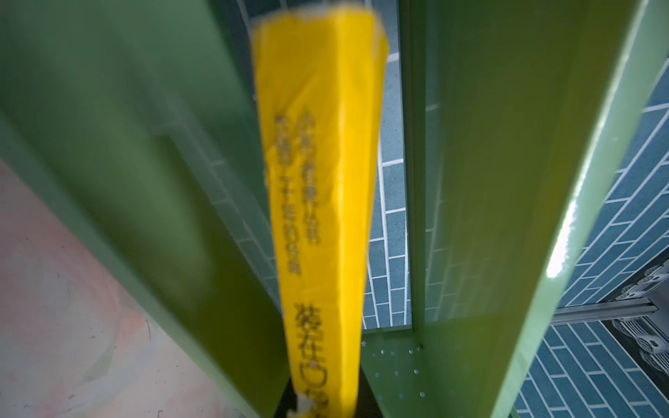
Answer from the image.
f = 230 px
Need to know the nearer one: point (572, 320) or point (139, 395).
=> point (139, 395)
What distance separates point (155, 362) from the camera? No need to be exact. Don't use digits.
=> twenty-two centimetres
Of point (122, 401) and point (400, 223), which is a longer way from the camera?
=> point (400, 223)
Point (53, 353) or point (570, 190), farther from camera?
=> point (53, 353)
From point (572, 320), how far is point (570, 190)? No need to be exact. Don't use digits.
=> ninety-four centimetres
How far would I have to move to get from point (139, 395) to point (53, 353) in a straight line? No need to be exact. Don't use digits.
=> eight centimetres
